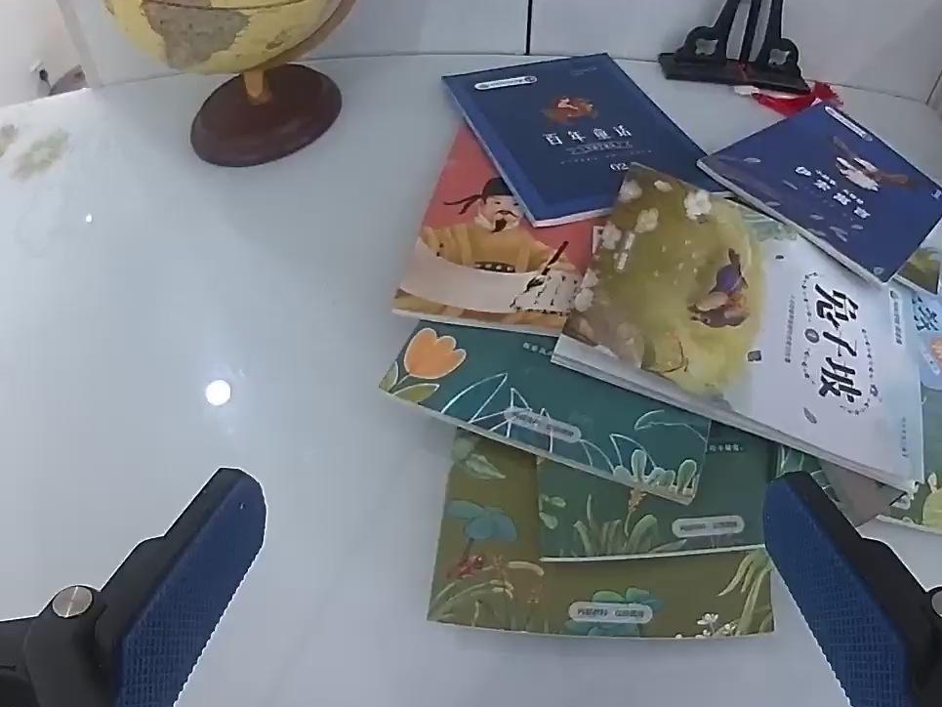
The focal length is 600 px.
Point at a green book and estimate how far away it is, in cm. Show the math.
Location: (496, 384)
Opposite edges: (403, 345), (706, 453)
Span in pixels = √((706 − 403)² + (453 − 345)²) = 322 px
True span ≈ 16.6 cm
Depth = focal length × true span / span in pixels = 600 × 16.6 / 322 = 30.9 cm
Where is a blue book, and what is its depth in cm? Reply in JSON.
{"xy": [821, 172], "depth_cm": 43.5}
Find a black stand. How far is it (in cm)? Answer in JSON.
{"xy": [702, 58], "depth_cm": 52.9}
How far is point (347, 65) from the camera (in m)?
0.536
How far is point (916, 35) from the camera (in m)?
0.496
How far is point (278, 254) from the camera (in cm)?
38.8
